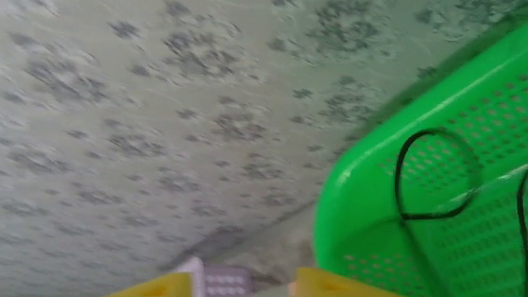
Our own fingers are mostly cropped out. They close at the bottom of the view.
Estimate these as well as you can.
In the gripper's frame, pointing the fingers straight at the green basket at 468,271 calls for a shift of 0.17 meters right and 0.13 meters down.
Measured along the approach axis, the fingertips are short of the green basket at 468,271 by 0.14 meters.
